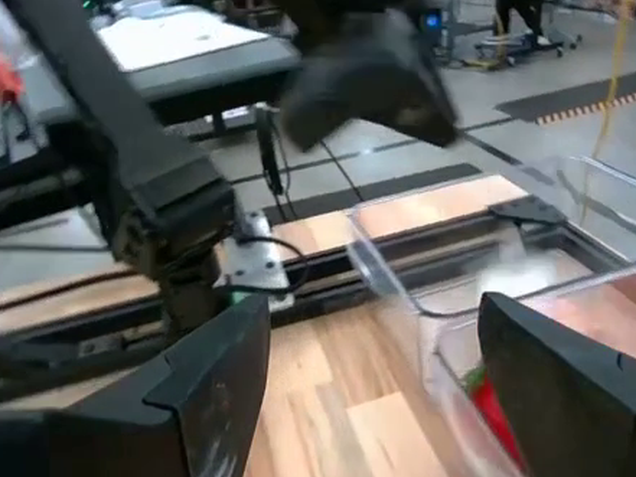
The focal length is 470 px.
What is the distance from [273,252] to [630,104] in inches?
144.31

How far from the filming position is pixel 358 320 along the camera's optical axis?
422 mm

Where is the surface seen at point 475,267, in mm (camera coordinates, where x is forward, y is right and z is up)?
(459, 157, -29)

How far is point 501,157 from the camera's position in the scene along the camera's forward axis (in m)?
2.65

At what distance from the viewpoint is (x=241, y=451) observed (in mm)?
85

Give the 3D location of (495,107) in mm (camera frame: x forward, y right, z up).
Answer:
(3411, 1321, 976)

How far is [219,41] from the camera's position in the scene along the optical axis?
867mm

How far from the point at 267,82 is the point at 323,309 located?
46.5 cm

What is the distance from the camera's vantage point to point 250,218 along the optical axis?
529 millimetres

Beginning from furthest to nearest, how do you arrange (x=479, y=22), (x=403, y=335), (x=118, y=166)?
(x=479, y=22) → (x=403, y=335) → (x=118, y=166)

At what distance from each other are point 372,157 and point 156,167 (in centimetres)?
256.7

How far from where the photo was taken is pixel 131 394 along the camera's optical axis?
62 millimetres

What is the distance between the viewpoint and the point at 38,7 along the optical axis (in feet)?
1.12

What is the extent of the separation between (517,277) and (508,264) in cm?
2.2

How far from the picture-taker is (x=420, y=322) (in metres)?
0.27

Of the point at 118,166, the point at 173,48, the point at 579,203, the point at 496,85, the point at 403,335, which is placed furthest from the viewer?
the point at 496,85

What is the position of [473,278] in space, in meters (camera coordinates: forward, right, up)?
(0.451, 0.153, -0.040)

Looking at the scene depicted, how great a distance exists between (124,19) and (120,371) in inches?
38.56

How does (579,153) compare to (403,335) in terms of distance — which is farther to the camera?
(579,153)

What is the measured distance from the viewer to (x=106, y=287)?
500mm

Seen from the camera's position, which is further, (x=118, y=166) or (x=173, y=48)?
(x=173, y=48)

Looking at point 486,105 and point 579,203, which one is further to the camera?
point 486,105

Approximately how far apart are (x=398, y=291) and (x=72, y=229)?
537 mm
